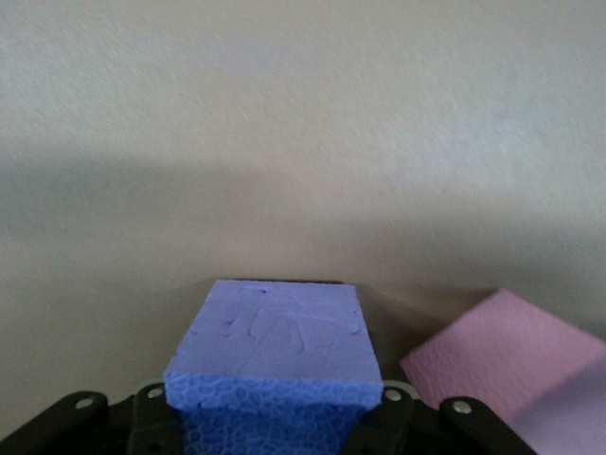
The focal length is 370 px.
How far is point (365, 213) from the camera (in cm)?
15.7
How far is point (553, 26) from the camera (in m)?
0.15
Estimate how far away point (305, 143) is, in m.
0.15
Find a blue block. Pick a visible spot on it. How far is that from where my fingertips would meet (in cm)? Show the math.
Where the fingertips would meet: pixel (282, 370), depth ≈ 16.4 cm
Blue block: pixel (272, 373), depth ≈ 9.7 cm
Ahead = object depth - fingertip depth = 9.7 - 16.4 = -6.7 cm
Right of the fingertips ≈ 0.1 cm
Down from the fingertips ≈ -2.5 cm
Straight-line distance = √(ahead² + right² + down²) = √((-6.7)² + 0.1² + (-2.5)²) = 7.2 cm
